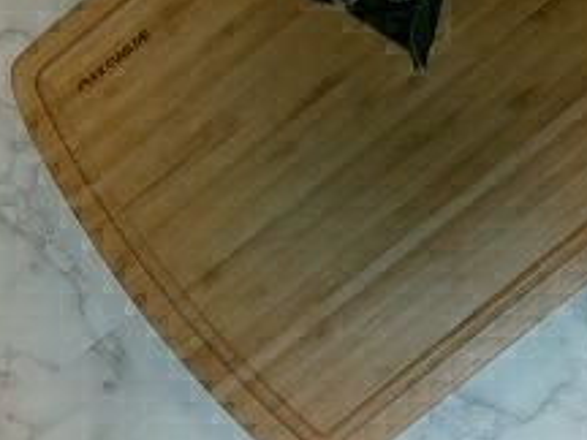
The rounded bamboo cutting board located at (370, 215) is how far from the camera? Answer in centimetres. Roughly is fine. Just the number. 43
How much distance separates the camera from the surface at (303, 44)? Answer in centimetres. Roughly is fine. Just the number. 45
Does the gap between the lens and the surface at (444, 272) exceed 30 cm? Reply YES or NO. YES
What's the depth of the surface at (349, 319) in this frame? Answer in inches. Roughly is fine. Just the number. 17
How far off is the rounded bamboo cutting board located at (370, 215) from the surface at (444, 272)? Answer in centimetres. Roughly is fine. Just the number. 5
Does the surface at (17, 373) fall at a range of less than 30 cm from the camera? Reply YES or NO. NO
